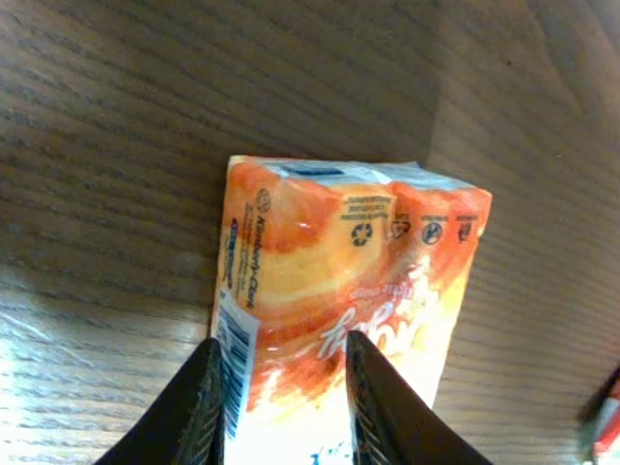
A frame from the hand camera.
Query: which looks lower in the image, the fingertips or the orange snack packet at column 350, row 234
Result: The fingertips
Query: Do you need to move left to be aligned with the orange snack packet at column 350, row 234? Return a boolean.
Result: False
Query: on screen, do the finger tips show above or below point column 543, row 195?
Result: Below
